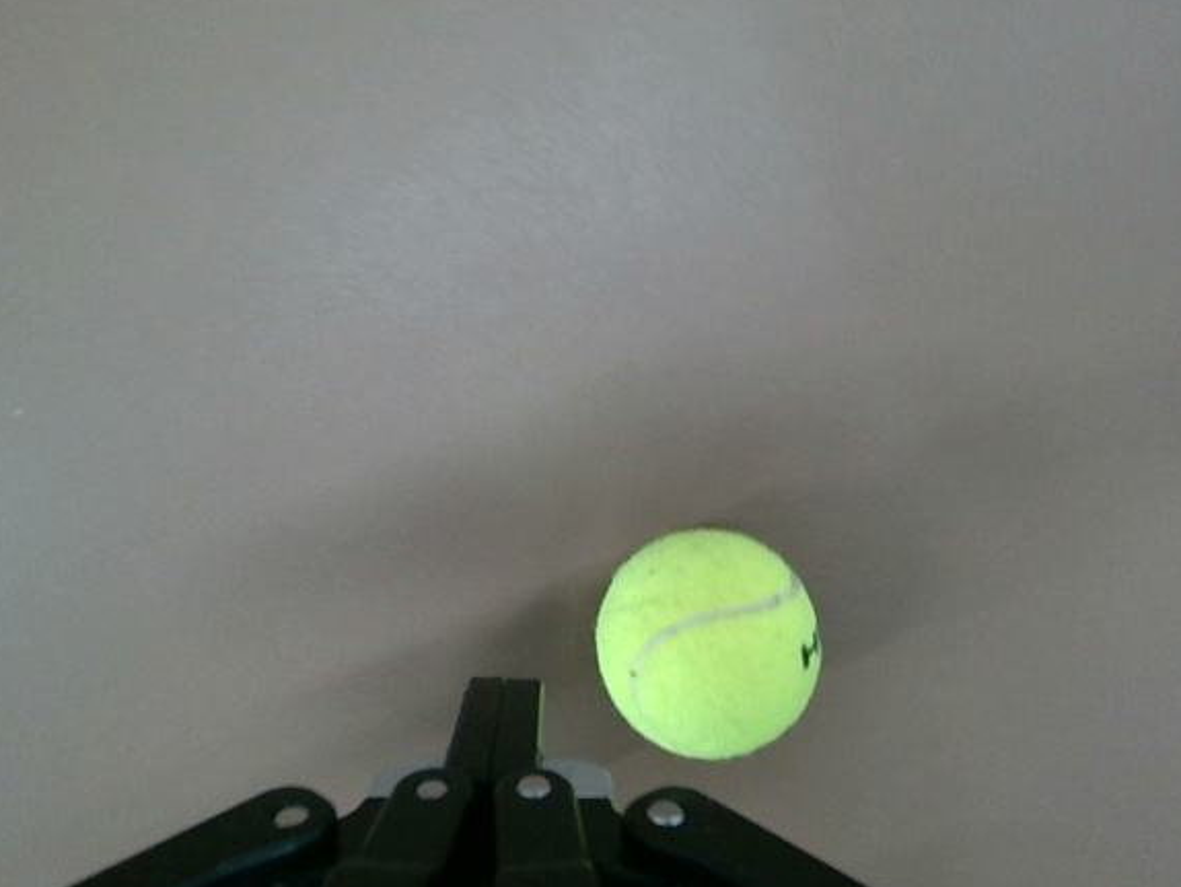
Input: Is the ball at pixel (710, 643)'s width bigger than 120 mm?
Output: No.
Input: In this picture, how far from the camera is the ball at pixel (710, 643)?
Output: The camera is 8.4 in from the ball at pixel (710, 643).
